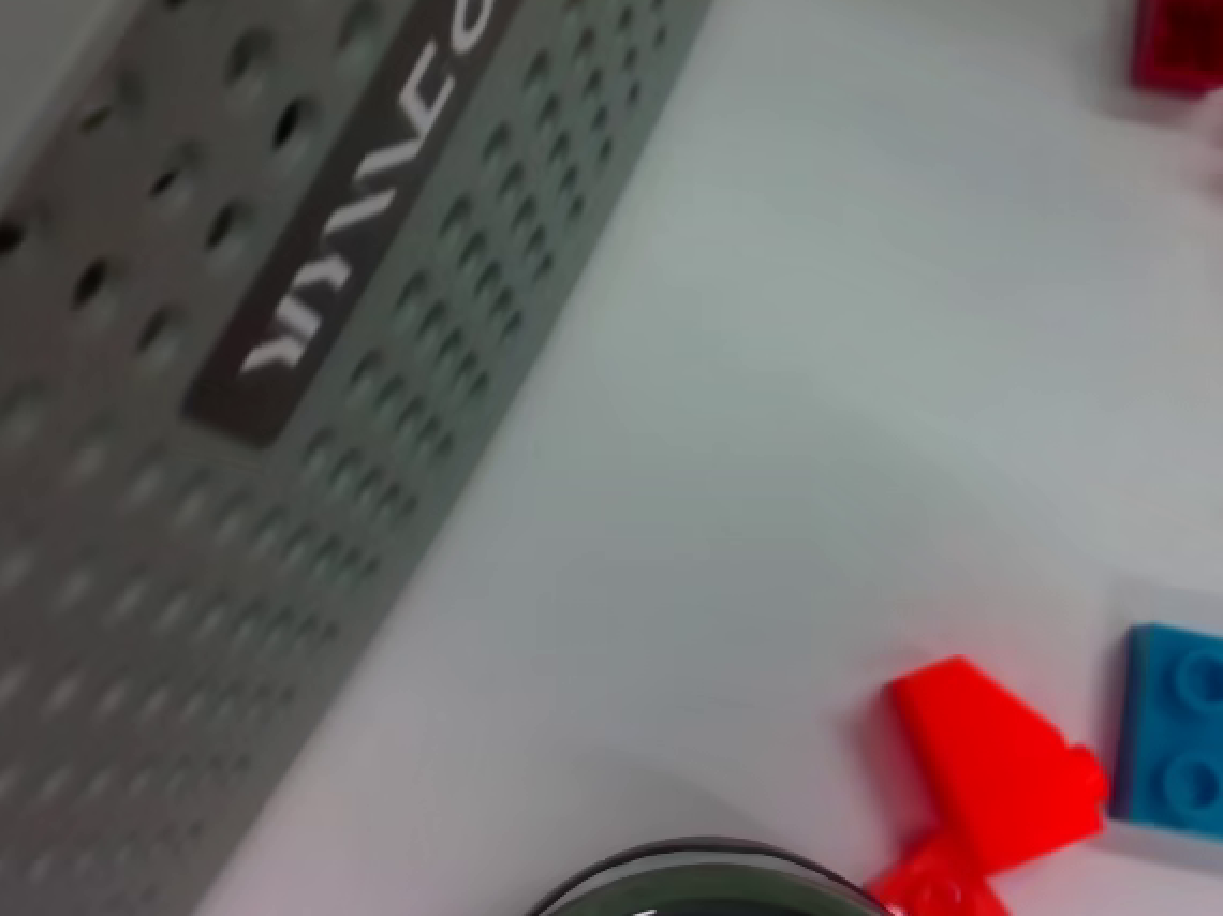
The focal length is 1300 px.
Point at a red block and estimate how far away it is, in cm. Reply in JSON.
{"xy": [1020, 794], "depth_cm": 19.7}
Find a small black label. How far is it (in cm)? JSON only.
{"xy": [295, 312], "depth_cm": 12.4}
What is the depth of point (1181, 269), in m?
0.230
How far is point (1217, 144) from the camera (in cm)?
23.6
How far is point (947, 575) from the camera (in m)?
0.218
